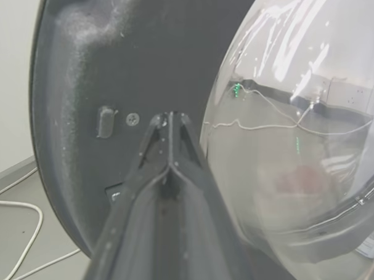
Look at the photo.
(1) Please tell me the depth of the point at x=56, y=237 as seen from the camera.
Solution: I'd say 753 millimetres.
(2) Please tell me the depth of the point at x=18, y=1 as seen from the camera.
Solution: I'd say 599 millimetres.
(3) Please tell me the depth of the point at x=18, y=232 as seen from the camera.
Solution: I'd say 766 millimetres.
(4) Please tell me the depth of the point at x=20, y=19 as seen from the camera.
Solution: I'd say 618 millimetres.
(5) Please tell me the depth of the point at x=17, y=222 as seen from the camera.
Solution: I'd say 791 millimetres.
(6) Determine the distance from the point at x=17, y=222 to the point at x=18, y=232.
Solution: Looks like 38 millimetres.
